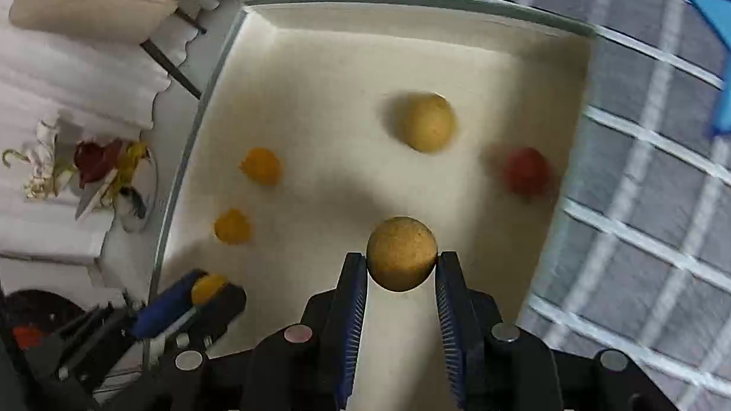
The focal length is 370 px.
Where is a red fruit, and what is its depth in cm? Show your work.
Pixel: (527, 173)
Endpoints: (519, 195), (535, 149)
Size in the image = sqrt((535 - 519)^2 + (195 - 149)^2) = 49 px
Physical size ≈ 1.9 cm
Distance from the camera = focal length * physical size / size in the image = 370 * 1.9 / 49 = 14.3 cm
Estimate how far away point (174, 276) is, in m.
0.213
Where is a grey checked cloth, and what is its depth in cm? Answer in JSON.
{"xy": [692, 253], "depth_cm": 11.5}
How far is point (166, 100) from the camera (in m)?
1.292
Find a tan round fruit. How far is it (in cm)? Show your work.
Pixel: (402, 248)
Endpoints: (401, 217), (401, 291)
Size in the image = 291 - 217 = 74 px
Physical size ≈ 2.5 cm
Distance from the camera = focal length * physical size / size in the image = 370 * 2.5 / 74 = 12.5 cm
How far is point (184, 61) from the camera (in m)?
1.285
